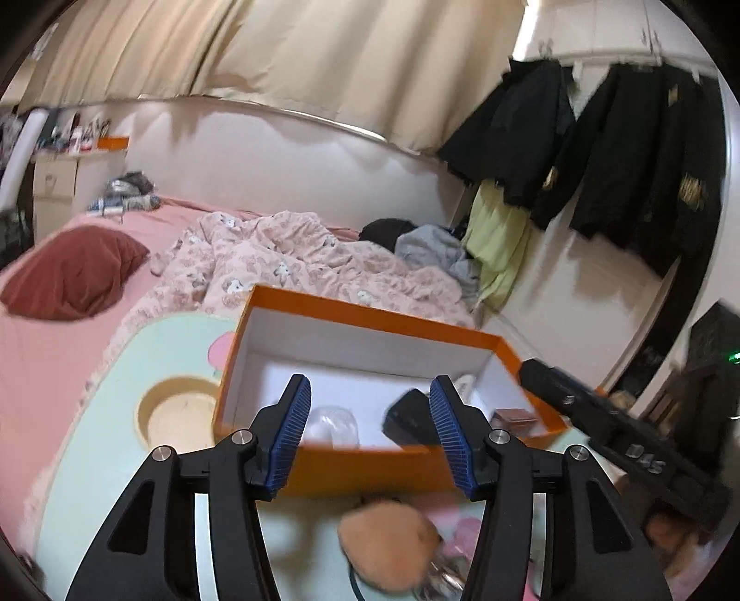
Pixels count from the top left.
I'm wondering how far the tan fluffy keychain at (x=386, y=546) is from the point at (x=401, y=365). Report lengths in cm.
17.6 centimetres
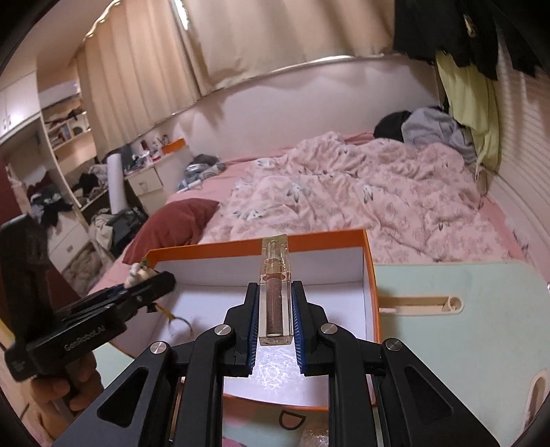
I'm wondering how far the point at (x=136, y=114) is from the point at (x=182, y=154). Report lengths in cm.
63.9 centimetres
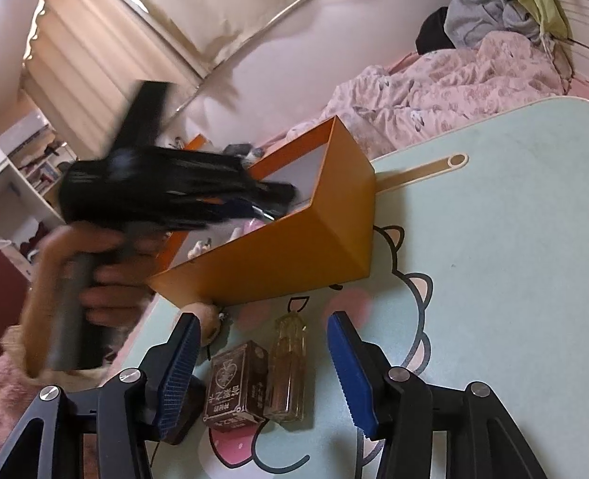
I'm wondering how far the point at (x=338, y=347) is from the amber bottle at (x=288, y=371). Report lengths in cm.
6.3 centimetres
